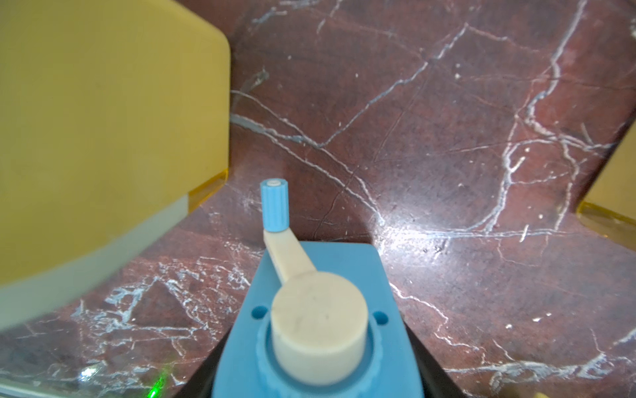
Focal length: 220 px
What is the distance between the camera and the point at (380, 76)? Roughly 9.0 centimeters.
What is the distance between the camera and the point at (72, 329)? Roughly 15.7 centimeters.
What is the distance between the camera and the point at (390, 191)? Roughly 10.7 centimeters.
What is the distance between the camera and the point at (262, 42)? Roughly 8.8 centimeters.
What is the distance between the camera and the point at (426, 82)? Roughly 9.0 centimeters.
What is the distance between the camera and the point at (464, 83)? Roughly 8.9 centimeters.
